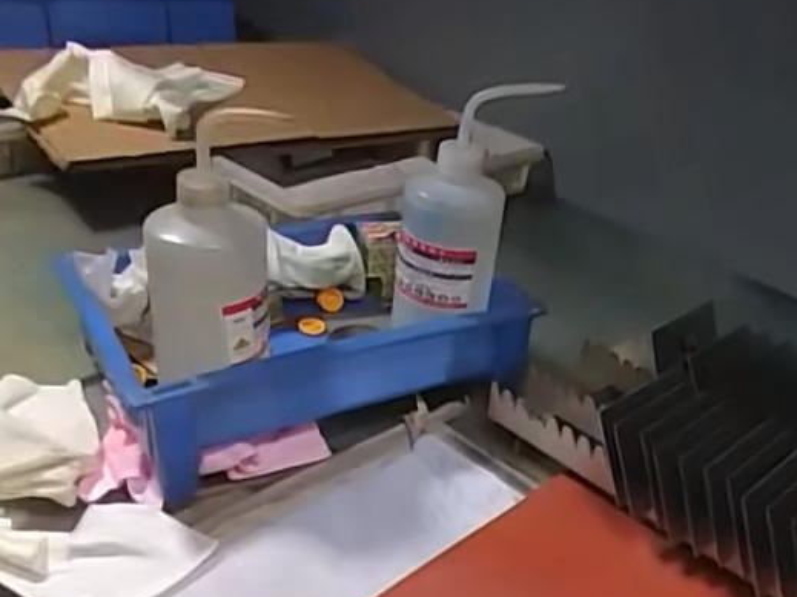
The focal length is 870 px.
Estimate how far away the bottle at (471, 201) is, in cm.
62.0
